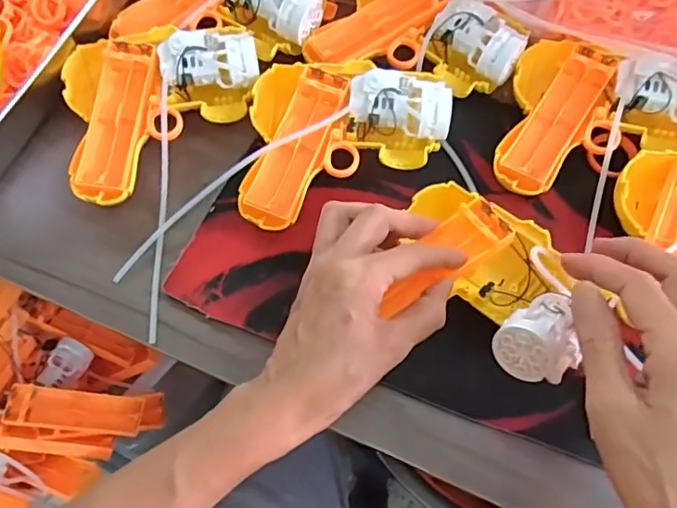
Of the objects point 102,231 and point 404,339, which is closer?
point 404,339

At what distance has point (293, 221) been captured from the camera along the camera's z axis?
362 millimetres

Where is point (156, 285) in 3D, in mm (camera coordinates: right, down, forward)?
(-119, 20, 361)

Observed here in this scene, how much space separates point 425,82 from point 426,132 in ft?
0.122

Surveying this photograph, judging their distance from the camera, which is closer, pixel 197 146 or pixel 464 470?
pixel 464 470

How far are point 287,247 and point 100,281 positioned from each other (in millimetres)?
125

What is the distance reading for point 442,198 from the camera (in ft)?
1.168

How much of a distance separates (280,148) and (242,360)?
0.141 m

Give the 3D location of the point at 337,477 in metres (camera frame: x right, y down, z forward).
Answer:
(-0.001, 0.206, 0.509)

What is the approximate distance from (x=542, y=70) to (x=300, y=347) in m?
0.290

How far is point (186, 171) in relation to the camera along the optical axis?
0.395 metres

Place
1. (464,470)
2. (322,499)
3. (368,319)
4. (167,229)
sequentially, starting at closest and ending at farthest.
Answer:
(368,319), (464,470), (167,229), (322,499)

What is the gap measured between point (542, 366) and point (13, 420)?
0.433 metres

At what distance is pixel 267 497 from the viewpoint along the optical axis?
456 millimetres

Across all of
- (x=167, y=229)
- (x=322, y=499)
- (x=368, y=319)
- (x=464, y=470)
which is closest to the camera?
(x=368, y=319)

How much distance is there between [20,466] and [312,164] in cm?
38.1

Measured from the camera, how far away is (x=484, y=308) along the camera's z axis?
34.2 cm

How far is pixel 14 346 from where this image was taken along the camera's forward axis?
510 mm

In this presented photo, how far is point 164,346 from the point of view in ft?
1.140

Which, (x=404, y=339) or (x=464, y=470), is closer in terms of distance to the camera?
(x=404, y=339)

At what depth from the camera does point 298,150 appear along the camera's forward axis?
1.229ft

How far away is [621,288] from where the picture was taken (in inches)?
10.02

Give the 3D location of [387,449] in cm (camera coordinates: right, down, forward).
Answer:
(2.9, 11.6, 33.0)
